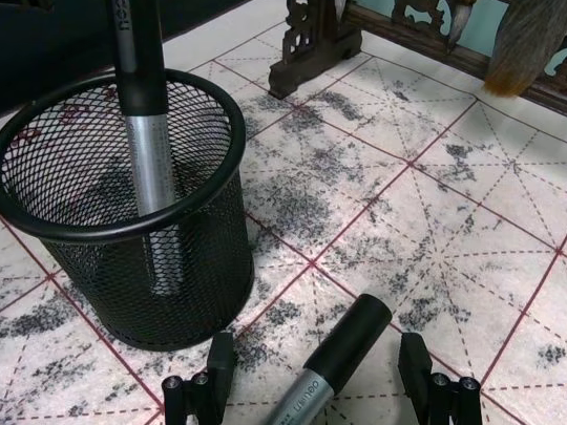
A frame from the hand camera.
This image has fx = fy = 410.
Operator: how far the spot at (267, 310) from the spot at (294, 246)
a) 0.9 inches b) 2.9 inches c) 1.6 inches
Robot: c)
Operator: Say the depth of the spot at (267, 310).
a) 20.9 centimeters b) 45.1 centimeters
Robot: a)
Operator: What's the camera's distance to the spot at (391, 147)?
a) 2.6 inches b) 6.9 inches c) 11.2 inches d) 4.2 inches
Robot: c)
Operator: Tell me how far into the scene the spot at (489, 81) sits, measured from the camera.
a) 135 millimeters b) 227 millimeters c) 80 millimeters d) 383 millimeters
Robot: b)
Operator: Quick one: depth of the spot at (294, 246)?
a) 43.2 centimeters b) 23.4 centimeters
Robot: b)
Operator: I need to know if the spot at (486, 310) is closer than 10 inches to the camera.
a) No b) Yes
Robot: b)
